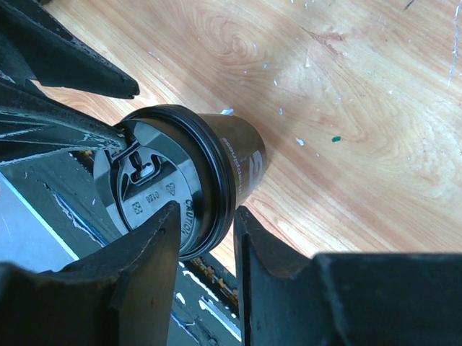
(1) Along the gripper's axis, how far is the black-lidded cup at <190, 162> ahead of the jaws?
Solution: Something like 0.6 inches.
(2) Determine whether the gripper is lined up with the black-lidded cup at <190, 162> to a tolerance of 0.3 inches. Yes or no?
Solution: No.
